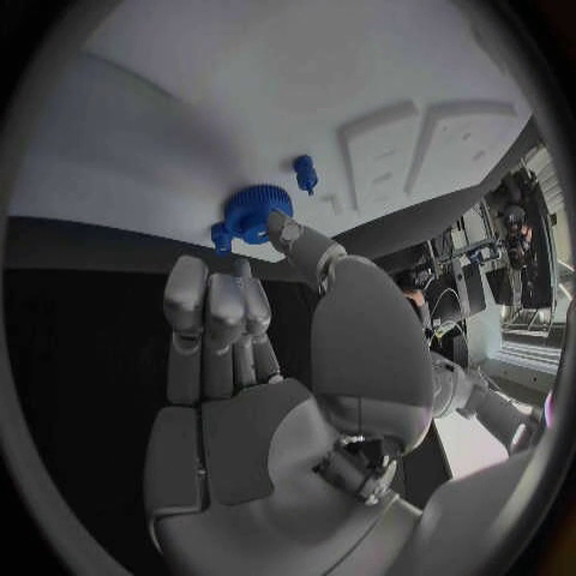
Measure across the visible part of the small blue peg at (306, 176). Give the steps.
Physical size ≈ 2.3 cm
Endpoints: (300, 156), (312, 195)
Size in pixels = √((312 − 300)² + (195 − 156)²) = 41 px
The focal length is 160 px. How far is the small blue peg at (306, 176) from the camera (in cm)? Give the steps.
Distance = focal length × physical size ÷ size in pixels = 160 × 2.3 ÷ 41 = 9.0 cm
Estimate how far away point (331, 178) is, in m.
0.117
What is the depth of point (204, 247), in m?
0.178
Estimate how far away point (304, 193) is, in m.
0.131
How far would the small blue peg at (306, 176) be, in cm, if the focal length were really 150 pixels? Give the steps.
Distance = focal length × physical size ÷ size in pixels = 150 × 2.3 ÷ 41 = 8.4 cm
